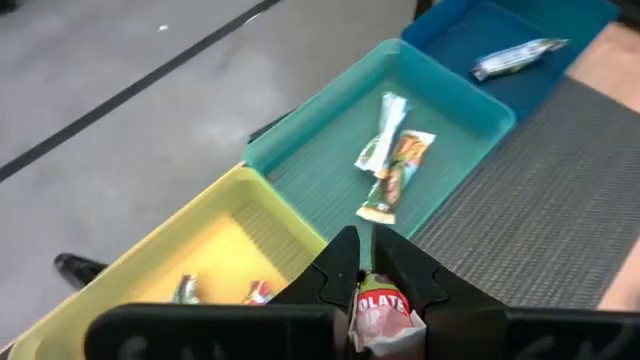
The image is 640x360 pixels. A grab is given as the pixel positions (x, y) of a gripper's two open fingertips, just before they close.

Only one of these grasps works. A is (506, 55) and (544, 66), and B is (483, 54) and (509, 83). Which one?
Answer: B

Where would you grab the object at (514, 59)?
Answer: [[511, 44], [526, 82]]

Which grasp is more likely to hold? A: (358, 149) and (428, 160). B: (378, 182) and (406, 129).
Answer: A

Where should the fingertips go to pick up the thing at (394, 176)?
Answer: [[360, 145], [428, 165]]

